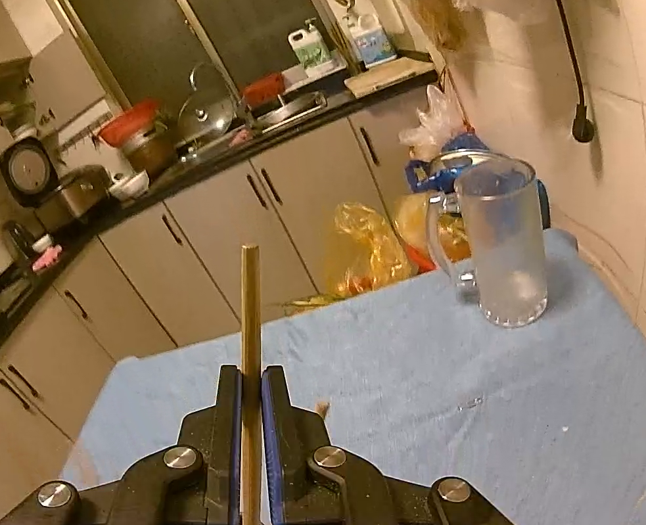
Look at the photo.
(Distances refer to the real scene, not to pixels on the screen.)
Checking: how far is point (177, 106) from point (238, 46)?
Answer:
about 16.8 inches
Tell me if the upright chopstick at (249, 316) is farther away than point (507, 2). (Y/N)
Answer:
N
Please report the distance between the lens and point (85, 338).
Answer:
about 48.0 inches
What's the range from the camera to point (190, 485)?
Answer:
about 2.7 inches
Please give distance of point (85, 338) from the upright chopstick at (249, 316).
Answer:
about 54.6 inches
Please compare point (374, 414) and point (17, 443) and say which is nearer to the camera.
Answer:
point (374, 414)
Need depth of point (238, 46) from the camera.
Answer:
about 65.7 inches
